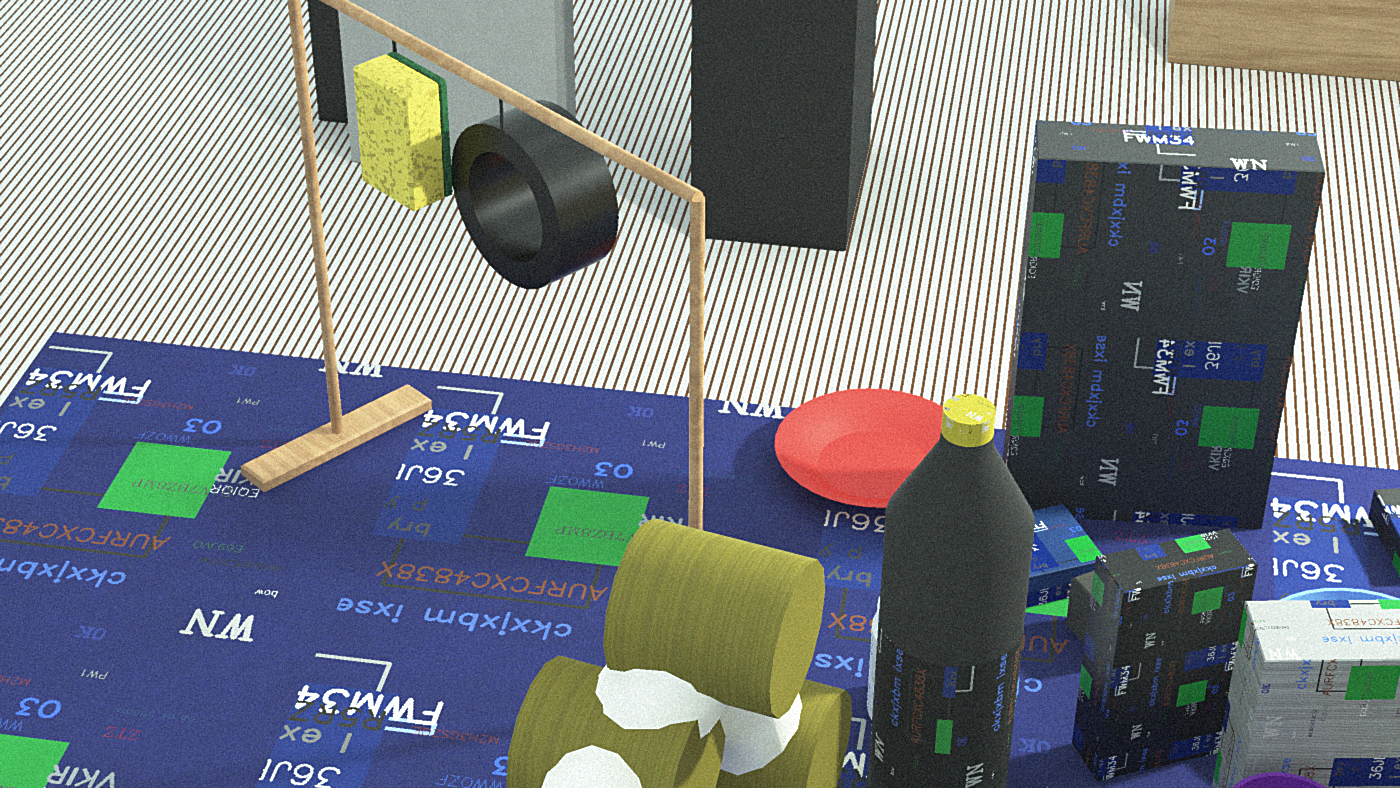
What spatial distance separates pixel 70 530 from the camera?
1.761 metres

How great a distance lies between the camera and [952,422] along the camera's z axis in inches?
53.14

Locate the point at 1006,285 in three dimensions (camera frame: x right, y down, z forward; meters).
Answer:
(0.421, -0.149, 3.273)

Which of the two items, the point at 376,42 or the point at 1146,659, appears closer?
the point at 1146,659

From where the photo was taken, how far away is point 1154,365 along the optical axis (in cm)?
169.4

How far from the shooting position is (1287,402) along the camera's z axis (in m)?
3.049

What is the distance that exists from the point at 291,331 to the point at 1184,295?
1.750m

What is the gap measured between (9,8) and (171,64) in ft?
1.193

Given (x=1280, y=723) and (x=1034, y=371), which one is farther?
(x=1034, y=371)

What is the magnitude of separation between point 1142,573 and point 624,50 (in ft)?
8.180

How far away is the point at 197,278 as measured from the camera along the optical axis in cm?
327.6

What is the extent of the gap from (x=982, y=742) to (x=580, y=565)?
0.390 m

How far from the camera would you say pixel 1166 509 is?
1.766 metres

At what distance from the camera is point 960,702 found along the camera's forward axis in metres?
1.428

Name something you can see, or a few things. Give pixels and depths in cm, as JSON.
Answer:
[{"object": "bottle", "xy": [951, 612], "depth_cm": 138.8}, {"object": "plate", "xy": [858, 443], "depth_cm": 184.8}]

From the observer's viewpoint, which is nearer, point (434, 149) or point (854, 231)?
point (434, 149)

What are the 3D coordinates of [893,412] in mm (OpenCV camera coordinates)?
(152, 15, 1867)

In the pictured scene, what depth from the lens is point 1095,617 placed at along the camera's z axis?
59.32 inches
